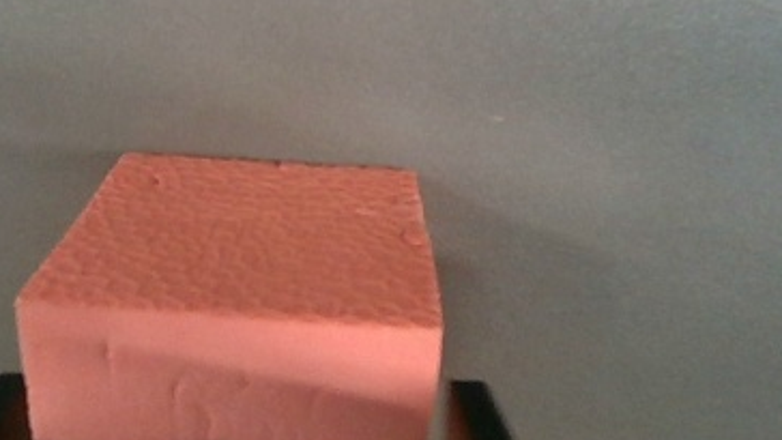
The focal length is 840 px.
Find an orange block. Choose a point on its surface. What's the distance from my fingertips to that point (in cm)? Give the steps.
Where the fingertips would meet: pixel (242, 439), depth ≈ 16.4 cm
Orange block: pixel (233, 318), depth ≈ 11.1 cm
Ahead = object depth − fingertip depth = 11.1 − 16.4 = -5.3 cm
Right of the fingertips ≈ 0.2 cm
Down from the fingertips ≈ -3.6 cm
Straight-line distance = √(ahead² + right² + down²) = √((-5.3)² + 0.2² + (-3.6)²) = 6.4 cm
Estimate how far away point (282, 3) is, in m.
0.154
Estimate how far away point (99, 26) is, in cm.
15.8
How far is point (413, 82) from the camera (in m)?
0.156
